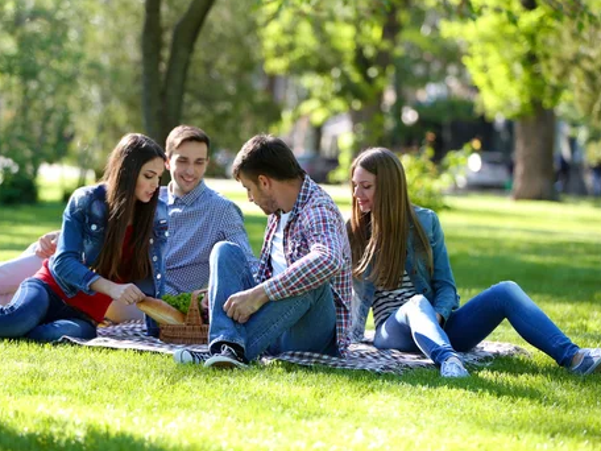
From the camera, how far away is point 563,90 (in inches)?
1350

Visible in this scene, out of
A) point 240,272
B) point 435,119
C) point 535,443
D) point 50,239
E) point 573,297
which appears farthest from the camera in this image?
point 435,119

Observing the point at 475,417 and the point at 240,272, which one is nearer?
the point at 475,417

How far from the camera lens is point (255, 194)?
6.73m

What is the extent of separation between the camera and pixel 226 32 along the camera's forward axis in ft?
134

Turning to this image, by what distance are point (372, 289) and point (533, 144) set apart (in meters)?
30.3

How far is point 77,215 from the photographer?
7.41 metres

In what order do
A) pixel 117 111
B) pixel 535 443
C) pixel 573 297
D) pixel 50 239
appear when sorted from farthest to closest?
pixel 117 111 > pixel 573 297 > pixel 50 239 > pixel 535 443

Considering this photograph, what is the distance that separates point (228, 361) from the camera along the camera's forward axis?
21.4 feet

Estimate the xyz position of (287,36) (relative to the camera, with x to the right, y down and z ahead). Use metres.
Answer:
(-0.44, -6.63, 42.35)

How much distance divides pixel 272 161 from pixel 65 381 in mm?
1627

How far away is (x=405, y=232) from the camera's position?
7270 mm

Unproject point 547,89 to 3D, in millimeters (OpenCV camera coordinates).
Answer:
(7021, -3877, 34473)

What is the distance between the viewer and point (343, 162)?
127ft

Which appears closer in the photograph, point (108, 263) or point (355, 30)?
point (108, 263)

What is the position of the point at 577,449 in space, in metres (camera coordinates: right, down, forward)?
(1.15, 0.93, 5.04)

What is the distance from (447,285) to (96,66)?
26.5 meters

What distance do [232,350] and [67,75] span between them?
80.3 ft

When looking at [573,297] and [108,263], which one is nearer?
[108,263]

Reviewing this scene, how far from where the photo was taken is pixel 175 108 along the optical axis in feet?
55.7

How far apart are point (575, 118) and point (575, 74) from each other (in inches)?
970

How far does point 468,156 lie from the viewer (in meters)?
26.3

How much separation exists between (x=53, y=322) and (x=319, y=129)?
51208 millimetres
